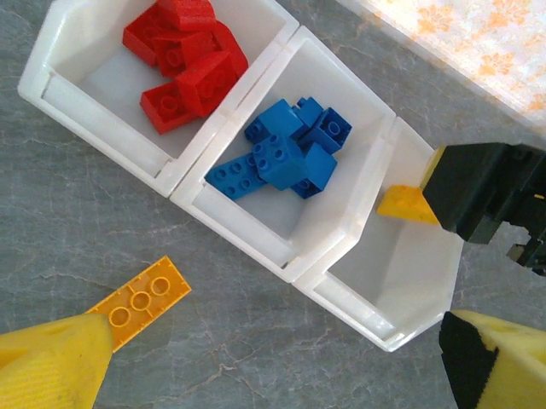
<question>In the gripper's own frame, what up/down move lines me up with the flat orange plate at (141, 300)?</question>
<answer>down by 87 mm</answer>
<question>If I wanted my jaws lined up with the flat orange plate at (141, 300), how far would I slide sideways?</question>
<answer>left by 91 mm</answer>
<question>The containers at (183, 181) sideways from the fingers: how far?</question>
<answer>left by 64 mm</answer>
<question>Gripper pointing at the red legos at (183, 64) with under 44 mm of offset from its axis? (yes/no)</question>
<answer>no</answer>
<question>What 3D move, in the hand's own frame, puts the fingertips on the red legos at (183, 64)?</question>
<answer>left by 75 mm / up by 57 mm / forward by 227 mm</answer>
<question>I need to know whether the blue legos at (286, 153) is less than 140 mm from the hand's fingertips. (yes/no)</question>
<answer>no</answer>
